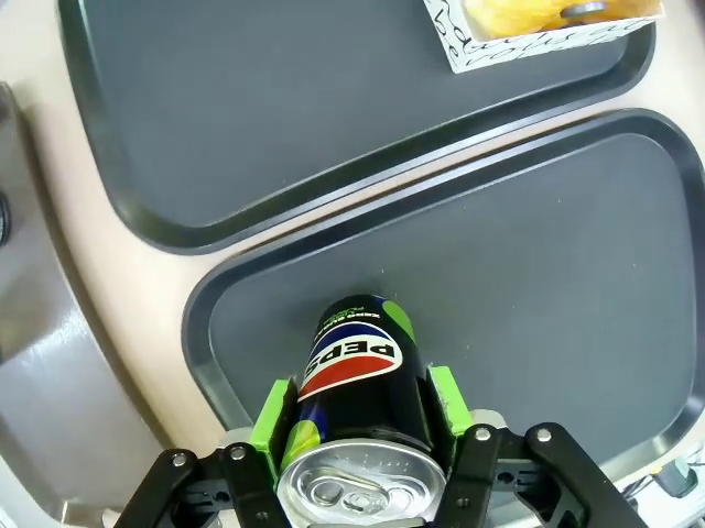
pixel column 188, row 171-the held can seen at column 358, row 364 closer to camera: The held can seen at column 358, row 364
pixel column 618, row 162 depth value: 0.188 m
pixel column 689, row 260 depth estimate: 0.202 m
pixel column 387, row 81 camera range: 0.184 m
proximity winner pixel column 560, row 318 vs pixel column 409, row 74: Pixel column 409, row 74
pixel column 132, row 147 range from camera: 0.199 m
